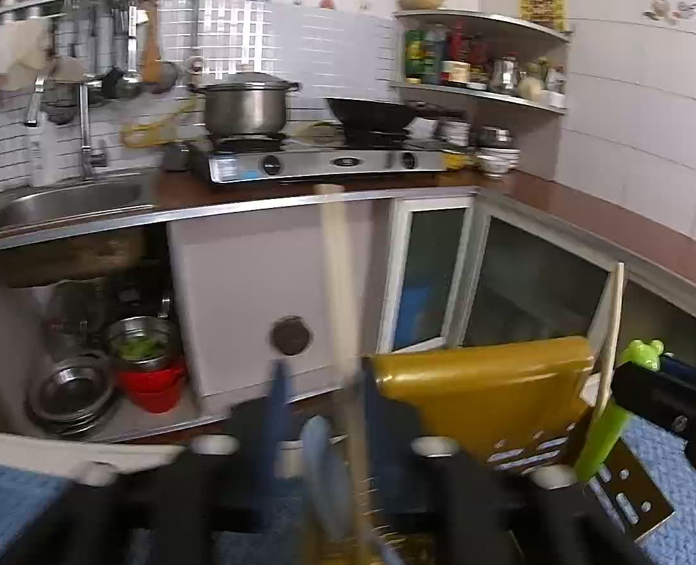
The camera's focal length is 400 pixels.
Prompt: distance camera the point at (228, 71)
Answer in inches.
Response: 46.9

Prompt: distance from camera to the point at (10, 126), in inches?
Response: 34.3

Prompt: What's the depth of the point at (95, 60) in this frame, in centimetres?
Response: 89.9

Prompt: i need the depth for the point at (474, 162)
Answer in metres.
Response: 1.487

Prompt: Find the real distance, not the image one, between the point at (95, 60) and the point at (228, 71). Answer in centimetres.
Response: 47.1

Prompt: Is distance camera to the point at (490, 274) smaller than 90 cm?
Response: no

